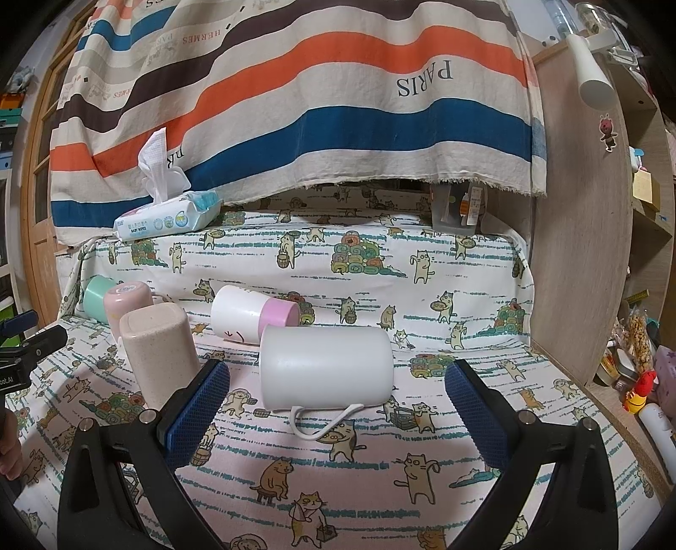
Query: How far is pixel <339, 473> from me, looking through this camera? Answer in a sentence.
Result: Measured from the camera, pixel <339, 473> is 16.0 centimeters away.
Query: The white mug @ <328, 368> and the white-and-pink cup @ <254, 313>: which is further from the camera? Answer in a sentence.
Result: Comparing the white-and-pink cup @ <254, 313> and the white mug @ <328, 368>, the more distant object is the white-and-pink cup.
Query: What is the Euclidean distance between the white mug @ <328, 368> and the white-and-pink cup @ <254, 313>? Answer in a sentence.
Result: As the crow flies, the white mug @ <328, 368> to the white-and-pink cup @ <254, 313> is 15.3 centimeters.
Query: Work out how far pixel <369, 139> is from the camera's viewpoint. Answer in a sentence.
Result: The z-distance from the camera to pixel <369, 139> is 32.3 centimeters.
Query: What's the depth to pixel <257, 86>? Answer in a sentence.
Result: Pixel <257, 86> sits 32.7 centimeters from the camera.
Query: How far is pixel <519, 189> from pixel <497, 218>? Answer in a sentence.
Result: The actual distance between pixel <519, 189> and pixel <497, 218> is close to 15.5 centimeters.
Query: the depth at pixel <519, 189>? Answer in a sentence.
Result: Along the camera's viewing axis, pixel <519, 189> is 28.9 centimeters out.
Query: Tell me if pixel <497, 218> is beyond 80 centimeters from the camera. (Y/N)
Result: N
